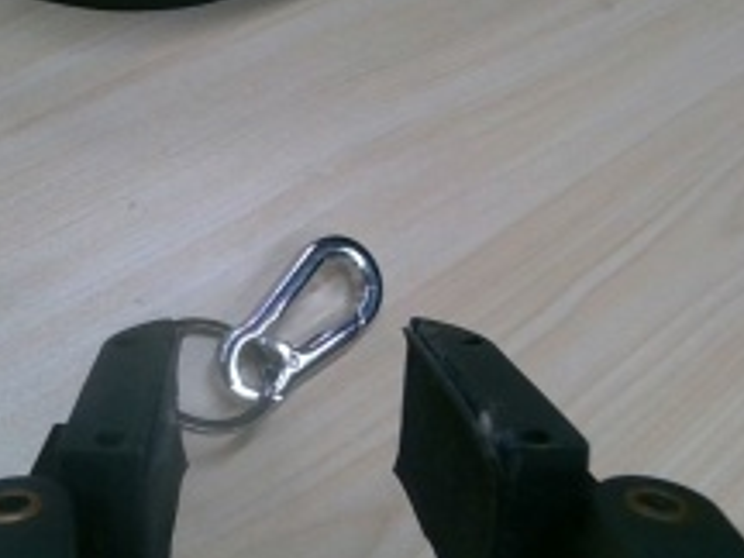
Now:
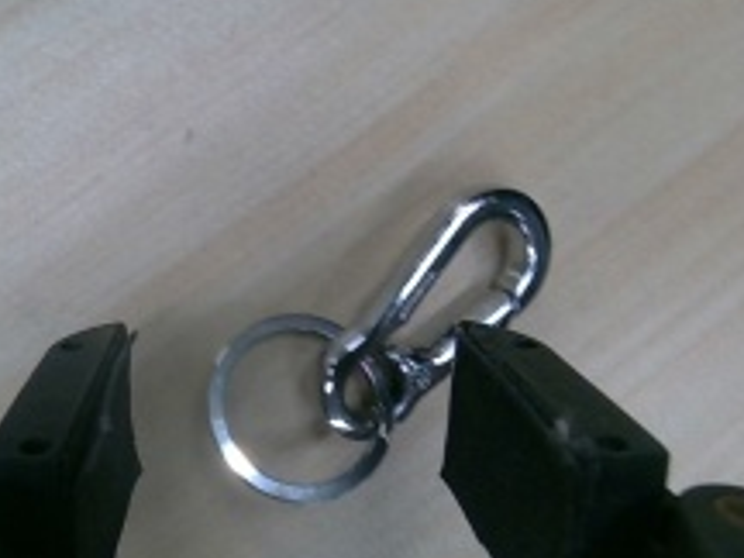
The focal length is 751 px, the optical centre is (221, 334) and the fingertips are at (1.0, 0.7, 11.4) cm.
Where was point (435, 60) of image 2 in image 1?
[300, 173]
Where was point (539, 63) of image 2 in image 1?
[367, 180]
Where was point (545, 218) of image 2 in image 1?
[379, 269]
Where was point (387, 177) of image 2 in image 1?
[268, 239]
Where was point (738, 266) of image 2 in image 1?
[523, 319]
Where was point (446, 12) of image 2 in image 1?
[304, 147]
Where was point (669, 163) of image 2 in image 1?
[463, 248]
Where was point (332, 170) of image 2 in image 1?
[232, 231]
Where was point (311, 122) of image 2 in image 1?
[217, 202]
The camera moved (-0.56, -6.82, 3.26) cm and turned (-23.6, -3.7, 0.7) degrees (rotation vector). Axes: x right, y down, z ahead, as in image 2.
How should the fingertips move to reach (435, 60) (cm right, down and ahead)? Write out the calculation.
In image 1: (300, 173)
Lens distortion: small
Corrected for the turn = (300, 173) rotated by (23.6, 3.7, -0.7) degrees = (367, -211)
Parallax in y = -211 - 60 = -271 px
Pixels from centre = -211 - 334 = -545 px
Depth = (focal length * move down - pixels from centre * move ahead) / parallax = (751 * (-6.82) - (-545) * 3.26) / (-271) = (-5121.82 - (-1776.7)) / (-271) = -3345.12 / (-271) = 12.3 cm
Right of the camera = (x - centre x) * depth / focal length = (435 - 221) * 12.3 / 751 = 3.5 cm
Down from the camera = (y - centre y) * depth / focal length = (60 - 334) * 12.3 / 751 = -4.5 cm
From the fingertips = (right, down, depth) - fingertips = (3.5, -4.5, 12.3) - (1.0, 0.7, 11.4) = (2.5, -5.2, 0.9) cm
Between the fingers? no
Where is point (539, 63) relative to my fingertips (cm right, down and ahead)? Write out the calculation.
In image 1: (367, 180)
Lens distortion: small
Corrected for the turn = (367, 180) rotated by (23.6, 3.7, -0.7) degrees = (449, -205)
Parallax in y = -205 - 63 = -268 px
Pixels from centre = -205 - 334 = -539 px
Depth = (focal length * move down - pixels from centre * move ahead) / parallax = (751 * (-6.82) - (-539) * 3.26) / (-268) = (-5121.82 - (-1757.14)) / (-268) = -3364.68 / (-268) = 12.6 cm
Right of the camera = (x - centre x) * depth / focal length = (539 - 221) * 12.6 / 751 = 5.3 cm
Down from the camera = (y - centre y) * depth / focal length = (63 - 334) * 12.6 / 751 = -4.5 cm
From the fingertips = (right, down, depth) - fingertips = (5.3, -4.5, 12.6) - (1.0, 0.7, 11.4) = (4.3, -5.2, 1.2) cm
Between the fingers? no
